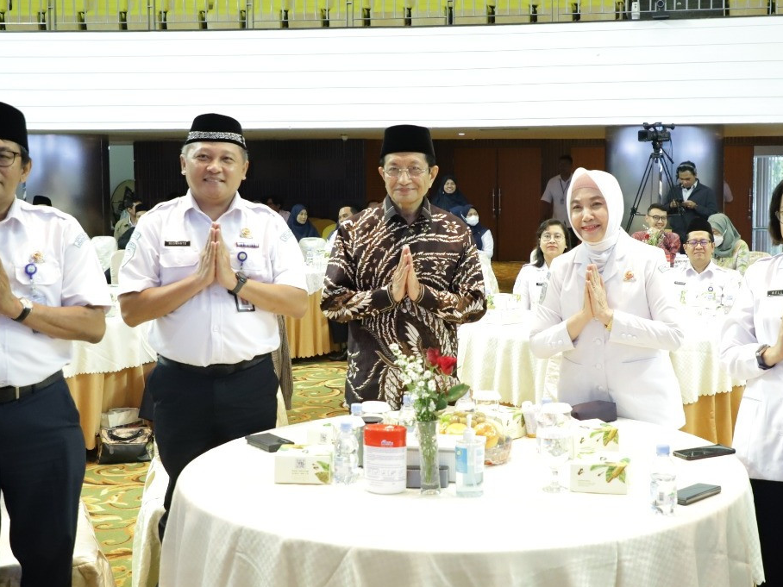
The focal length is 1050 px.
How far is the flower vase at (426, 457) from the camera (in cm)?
258.8
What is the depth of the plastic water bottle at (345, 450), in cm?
269.3
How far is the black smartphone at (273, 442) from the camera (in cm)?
302.7
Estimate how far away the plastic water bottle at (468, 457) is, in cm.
253.7
